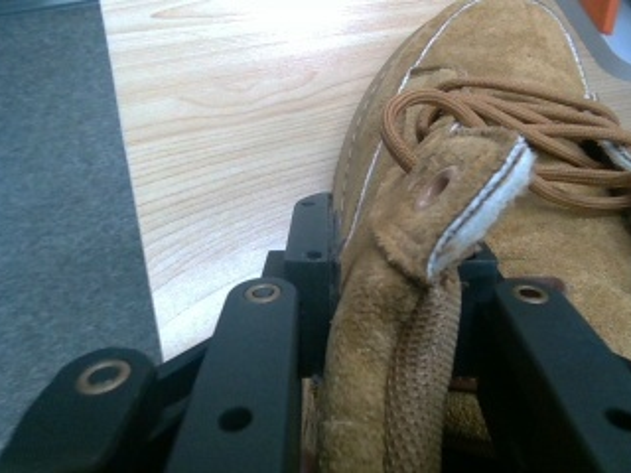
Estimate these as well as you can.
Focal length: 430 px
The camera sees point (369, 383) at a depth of 6.9 centimeters.
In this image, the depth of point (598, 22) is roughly 25.0 centimeters.
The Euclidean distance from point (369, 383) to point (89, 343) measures 84.7 centimeters.
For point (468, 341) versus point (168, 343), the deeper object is point (168, 343).
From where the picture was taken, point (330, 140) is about 23.0 centimeters away.
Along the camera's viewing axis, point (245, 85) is 24.1 centimeters out.
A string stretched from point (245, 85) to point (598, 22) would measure 21.8 centimeters.
